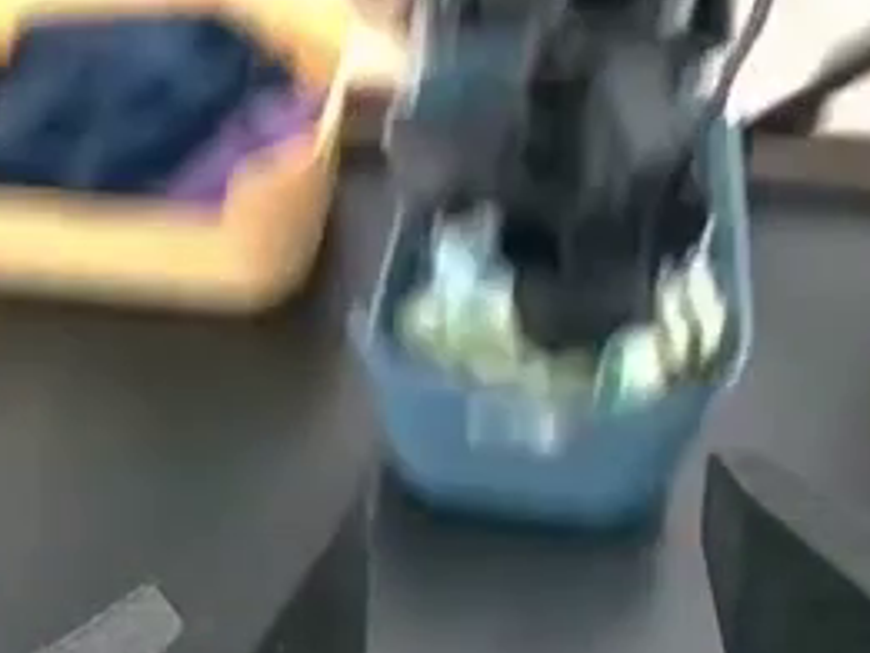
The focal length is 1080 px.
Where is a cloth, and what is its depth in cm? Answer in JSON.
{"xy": [118, 91], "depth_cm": 60.0}
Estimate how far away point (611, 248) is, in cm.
43.6
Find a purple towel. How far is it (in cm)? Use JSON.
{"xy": [275, 121], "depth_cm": 60.0}
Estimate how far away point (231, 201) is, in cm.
58.5
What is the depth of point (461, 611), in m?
0.52
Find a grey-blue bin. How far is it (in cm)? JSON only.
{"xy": [495, 461], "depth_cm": 50.2}
